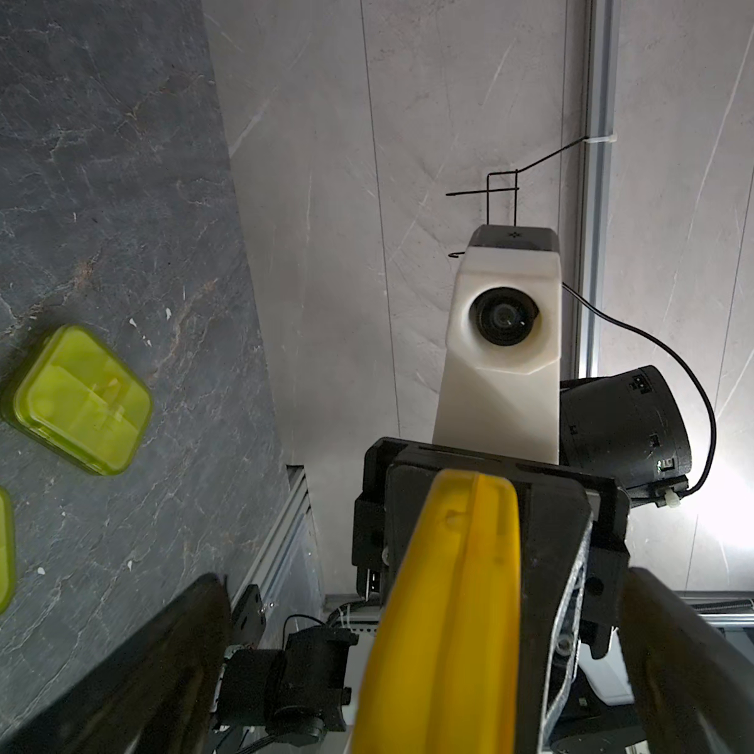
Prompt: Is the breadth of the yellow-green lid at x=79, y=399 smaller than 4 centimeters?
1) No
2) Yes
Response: 1

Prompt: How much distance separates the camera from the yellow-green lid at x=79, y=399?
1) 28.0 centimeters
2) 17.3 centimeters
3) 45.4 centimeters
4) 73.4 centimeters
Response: 1

